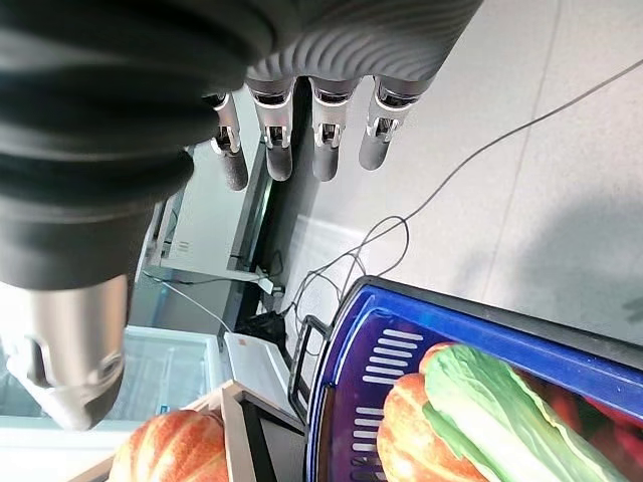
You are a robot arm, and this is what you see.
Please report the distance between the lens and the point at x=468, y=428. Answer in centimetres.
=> 28.1 cm
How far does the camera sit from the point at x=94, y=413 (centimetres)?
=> 8.8 cm
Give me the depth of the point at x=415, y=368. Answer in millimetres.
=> 495 mm
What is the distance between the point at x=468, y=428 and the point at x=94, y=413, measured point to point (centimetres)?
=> 30.0 cm
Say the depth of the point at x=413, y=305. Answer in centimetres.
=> 34.7 cm
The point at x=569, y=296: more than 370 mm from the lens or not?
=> yes
